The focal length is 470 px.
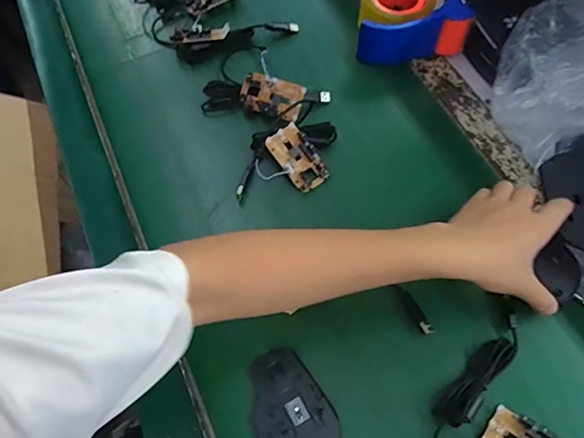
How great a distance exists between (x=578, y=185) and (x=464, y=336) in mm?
225

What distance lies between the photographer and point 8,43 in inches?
40.35

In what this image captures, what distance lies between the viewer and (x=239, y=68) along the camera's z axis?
2.128 ft

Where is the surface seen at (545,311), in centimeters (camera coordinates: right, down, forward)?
(24.3, 8.9, 45.5)

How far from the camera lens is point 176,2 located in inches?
27.83

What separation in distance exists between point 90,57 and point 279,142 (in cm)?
32.8

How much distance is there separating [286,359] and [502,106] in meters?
0.405

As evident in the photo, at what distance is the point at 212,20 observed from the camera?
699mm

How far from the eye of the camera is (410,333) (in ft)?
1.550

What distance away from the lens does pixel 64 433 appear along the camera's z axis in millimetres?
267

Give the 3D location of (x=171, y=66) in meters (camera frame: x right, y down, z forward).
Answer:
(-0.169, -0.213, 0.658)

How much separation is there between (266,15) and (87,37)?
0.263m

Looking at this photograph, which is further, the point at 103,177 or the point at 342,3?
the point at 342,3

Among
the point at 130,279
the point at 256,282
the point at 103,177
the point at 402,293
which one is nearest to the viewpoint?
the point at 130,279

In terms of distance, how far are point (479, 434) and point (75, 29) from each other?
73.5cm

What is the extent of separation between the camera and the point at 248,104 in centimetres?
60.2

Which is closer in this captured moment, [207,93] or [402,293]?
[402,293]

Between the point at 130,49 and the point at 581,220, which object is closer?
the point at 581,220

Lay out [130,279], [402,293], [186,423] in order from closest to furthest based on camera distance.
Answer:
[130,279]
[186,423]
[402,293]

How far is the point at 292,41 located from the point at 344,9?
0.107m

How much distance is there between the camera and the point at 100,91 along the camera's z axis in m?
0.663

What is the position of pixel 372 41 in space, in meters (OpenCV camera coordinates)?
(0.103, -0.228, 0.610)

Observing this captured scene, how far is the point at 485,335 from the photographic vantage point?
0.465m
